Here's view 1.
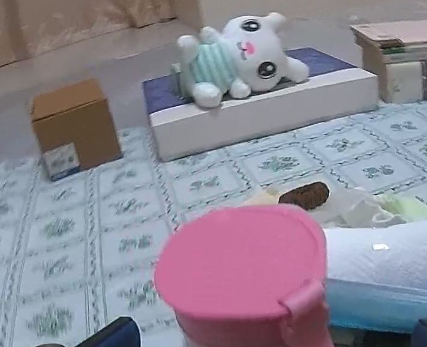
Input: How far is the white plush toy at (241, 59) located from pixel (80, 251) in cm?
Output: 35.2
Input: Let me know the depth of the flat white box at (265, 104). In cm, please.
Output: 65.6
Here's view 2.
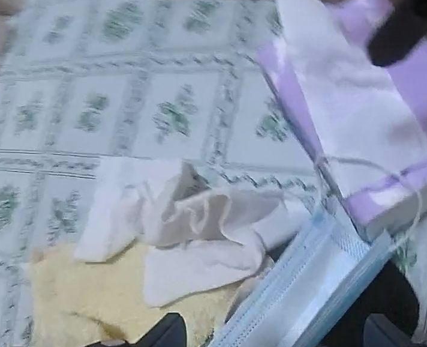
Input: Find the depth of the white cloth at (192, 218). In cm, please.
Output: 26.7
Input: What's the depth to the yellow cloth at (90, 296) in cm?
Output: 33.7
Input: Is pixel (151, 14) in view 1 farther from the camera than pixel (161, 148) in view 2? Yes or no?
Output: Yes
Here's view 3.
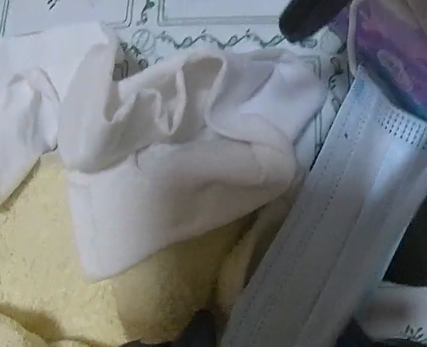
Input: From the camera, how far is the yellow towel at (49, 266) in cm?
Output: 20.0
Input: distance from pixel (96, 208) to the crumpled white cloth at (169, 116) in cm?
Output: 4.0
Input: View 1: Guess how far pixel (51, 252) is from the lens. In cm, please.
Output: 50.1
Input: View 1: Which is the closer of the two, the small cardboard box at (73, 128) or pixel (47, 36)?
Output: small cardboard box at (73, 128)
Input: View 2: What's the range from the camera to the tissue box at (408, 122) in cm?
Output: 22.1
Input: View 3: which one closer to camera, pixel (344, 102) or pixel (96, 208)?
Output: pixel (96, 208)
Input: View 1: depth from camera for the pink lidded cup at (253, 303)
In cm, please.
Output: 19.7
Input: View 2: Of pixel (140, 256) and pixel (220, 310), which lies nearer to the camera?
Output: pixel (220, 310)
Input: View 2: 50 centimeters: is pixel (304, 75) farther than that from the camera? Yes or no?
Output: No
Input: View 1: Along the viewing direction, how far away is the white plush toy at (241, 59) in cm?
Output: 64.4
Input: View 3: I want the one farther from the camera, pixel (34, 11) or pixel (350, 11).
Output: pixel (34, 11)
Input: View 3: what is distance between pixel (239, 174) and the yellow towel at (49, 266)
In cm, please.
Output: 11.0
